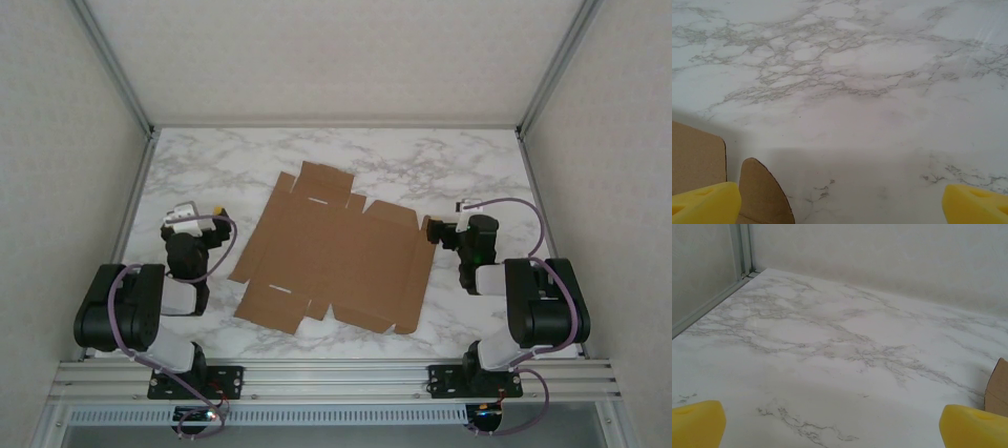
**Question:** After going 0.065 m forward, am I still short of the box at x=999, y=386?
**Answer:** yes

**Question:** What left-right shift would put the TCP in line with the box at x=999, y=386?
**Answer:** right by 0.190 m

